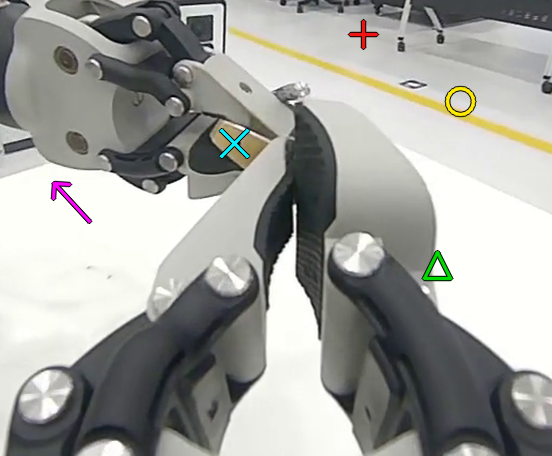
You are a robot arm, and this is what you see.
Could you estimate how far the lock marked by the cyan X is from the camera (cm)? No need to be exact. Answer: About 20 centimeters.
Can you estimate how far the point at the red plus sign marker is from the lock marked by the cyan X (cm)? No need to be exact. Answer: About 399 centimeters.
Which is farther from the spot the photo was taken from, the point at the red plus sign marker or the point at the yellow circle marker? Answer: The point at the red plus sign marker.
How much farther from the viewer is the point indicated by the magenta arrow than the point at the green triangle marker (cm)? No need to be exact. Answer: About 12 centimeters.
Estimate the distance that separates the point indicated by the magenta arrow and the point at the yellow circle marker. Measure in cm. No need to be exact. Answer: About 255 centimeters.
